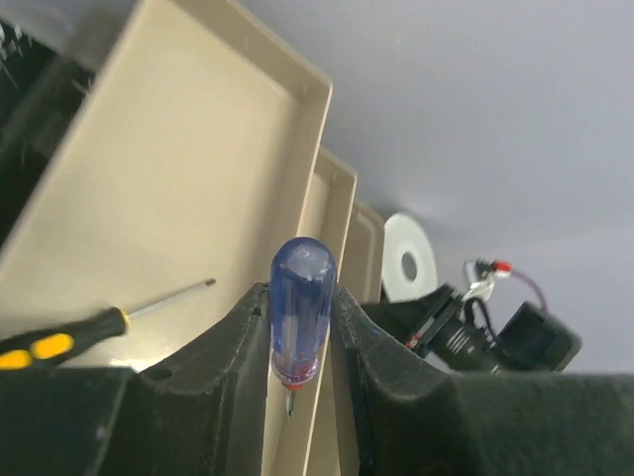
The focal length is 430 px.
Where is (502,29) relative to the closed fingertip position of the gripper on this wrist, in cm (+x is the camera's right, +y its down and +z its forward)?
(17.9, -21.4, 25.3)

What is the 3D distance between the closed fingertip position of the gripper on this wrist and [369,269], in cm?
45.4

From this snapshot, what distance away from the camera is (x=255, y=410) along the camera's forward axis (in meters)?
0.099

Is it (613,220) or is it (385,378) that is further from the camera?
(613,220)

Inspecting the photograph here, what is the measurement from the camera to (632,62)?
16.79 inches

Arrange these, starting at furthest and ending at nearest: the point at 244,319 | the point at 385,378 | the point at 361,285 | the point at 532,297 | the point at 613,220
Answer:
the point at 532,297 > the point at 613,220 > the point at 361,285 > the point at 244,319 > the point at 385,378

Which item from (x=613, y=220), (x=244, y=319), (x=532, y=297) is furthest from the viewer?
(x=532, y=297)

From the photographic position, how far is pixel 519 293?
86.8 centimetres

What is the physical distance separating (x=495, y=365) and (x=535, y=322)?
0.065 m

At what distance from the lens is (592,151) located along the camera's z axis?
0.573 meters

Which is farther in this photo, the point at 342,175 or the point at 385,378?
the point at 342,175

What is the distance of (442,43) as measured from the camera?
0.425 meters

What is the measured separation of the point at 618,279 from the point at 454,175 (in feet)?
1.240

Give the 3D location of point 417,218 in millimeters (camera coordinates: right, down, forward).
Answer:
(192, -37, 826)

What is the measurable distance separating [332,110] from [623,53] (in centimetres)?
30.4

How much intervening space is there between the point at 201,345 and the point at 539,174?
0.664 meters

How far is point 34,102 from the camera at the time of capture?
1.399ft

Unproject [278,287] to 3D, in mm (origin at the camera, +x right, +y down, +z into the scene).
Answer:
(-13, 17, 146)

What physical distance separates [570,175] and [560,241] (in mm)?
258

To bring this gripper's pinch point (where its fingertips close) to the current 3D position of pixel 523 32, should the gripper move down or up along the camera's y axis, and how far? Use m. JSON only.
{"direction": "up", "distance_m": 0.211}

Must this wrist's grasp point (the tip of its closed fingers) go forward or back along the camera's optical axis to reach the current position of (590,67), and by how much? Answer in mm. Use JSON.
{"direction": "forward", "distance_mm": 287}

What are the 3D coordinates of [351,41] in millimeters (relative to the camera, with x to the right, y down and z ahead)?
(34, -198, 432)

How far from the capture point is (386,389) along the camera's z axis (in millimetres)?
61

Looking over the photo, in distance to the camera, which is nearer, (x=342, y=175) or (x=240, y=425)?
(x=240, y=425)

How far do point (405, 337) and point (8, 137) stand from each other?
1.579ft

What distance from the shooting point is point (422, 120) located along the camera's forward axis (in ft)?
1.789

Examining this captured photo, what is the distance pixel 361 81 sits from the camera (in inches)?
19.21
